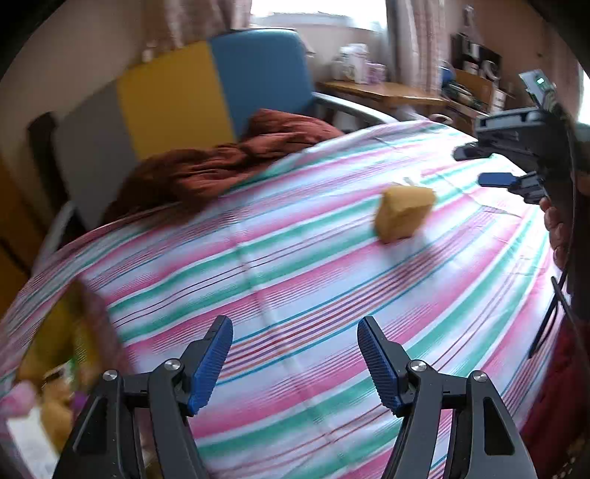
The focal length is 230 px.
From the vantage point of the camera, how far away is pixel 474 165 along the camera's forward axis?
376mm

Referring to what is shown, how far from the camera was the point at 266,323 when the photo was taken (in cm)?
19.0

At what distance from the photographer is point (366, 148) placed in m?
0.416

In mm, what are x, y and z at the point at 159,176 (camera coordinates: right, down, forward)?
(-201, -98, 290)

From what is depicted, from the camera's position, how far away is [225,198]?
1.079 ft

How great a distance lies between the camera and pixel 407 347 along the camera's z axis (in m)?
0.160

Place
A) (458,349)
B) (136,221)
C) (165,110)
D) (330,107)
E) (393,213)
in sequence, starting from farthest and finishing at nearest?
(330,107), (165,110), (136,221), (393,213), (458,349)

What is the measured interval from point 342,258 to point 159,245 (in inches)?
9.44

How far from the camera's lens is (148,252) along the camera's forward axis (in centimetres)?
26.9

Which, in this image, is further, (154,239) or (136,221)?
(136,221)

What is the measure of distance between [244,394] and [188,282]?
13.4 cm

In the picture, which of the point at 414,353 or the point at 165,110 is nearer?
the point at 414,353

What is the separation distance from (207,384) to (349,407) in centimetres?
11.8

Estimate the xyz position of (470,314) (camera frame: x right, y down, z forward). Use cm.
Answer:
(17.5, 7.0, 16.8)

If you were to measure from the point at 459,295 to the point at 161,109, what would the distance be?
954 millimetres

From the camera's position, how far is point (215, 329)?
0.096 meters

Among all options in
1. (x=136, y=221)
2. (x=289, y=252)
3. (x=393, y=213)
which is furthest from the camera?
(x=136, y=221)

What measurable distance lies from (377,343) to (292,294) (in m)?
0.130

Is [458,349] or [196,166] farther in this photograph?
[196,166]

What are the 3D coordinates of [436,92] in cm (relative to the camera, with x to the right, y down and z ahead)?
(95.2, -102.5, 108.9)

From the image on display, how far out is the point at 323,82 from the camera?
103.1 cm

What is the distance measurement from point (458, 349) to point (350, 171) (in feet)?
0.978

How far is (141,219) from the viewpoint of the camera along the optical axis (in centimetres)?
32.6
